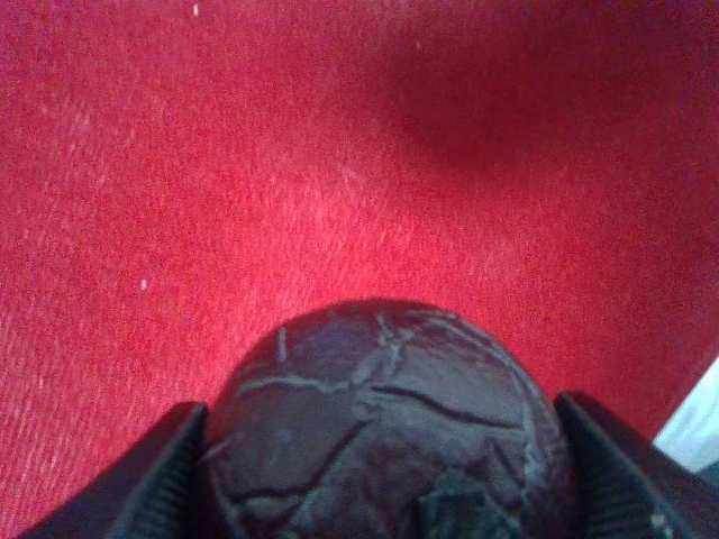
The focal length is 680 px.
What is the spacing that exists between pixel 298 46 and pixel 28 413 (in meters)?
0.16

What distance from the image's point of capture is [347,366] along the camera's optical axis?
9.2cm

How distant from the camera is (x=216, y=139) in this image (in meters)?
0.23

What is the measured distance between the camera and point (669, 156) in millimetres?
257

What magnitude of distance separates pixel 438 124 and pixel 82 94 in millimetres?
118

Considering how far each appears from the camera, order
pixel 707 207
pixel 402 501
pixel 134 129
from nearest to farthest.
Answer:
pixel 402 501 < pixel 134 129 < pixel 707 207

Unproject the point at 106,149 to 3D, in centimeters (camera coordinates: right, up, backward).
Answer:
(-8.2, 3.8, -22.4)

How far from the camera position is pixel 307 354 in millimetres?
95

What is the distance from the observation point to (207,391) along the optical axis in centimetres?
25.1

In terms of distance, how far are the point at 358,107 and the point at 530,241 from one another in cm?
8.2

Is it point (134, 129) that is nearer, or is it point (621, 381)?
point (134, 129)

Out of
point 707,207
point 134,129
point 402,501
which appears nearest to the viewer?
point 402,501

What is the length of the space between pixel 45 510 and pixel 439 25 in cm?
22.4

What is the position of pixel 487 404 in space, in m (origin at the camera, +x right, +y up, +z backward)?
(0.017, -0.018, -0.091)

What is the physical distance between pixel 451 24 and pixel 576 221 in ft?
0.28

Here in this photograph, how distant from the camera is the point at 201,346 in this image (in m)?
0.25

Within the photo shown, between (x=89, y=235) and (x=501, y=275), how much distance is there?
148mm

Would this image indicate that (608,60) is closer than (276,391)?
No

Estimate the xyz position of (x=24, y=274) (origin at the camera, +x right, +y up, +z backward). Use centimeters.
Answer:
(-11.1, -0.3, -23.0)

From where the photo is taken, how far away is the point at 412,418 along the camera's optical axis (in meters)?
0.09

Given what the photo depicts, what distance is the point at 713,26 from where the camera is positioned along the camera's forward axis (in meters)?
0.25

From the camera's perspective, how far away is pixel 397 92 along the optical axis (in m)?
0.23
